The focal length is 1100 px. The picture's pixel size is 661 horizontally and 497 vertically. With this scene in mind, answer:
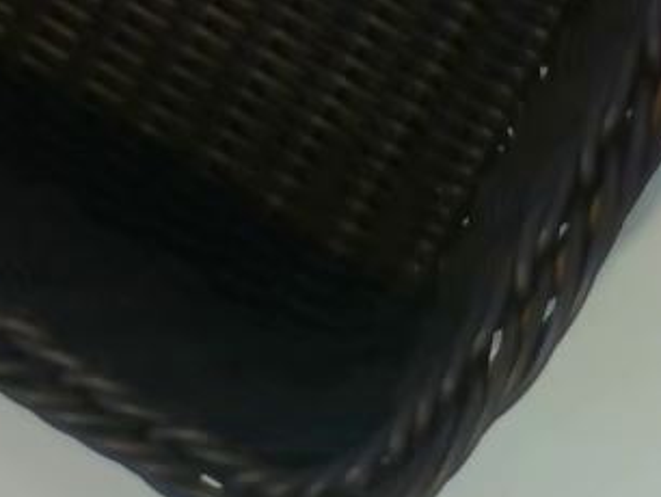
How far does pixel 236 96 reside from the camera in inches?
12.53

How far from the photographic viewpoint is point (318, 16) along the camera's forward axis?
0.32 m

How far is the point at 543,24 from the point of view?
0.30 m

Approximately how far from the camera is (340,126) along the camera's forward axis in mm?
314

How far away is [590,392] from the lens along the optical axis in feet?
1.01

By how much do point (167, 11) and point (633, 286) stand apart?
6.11 inches

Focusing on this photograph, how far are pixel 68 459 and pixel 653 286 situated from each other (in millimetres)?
182

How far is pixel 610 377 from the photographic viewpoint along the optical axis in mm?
307

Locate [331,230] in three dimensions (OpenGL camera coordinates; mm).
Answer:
(0, 5, -310)

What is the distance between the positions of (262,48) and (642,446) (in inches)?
6.08

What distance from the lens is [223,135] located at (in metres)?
0.32

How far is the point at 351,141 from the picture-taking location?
313mm

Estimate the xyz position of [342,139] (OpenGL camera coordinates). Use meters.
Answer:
(0.003, 0.031, -0.313)

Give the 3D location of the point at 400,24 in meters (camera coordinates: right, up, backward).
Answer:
(0.020, 0.063, -0.313)

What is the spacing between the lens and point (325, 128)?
1.031 ft
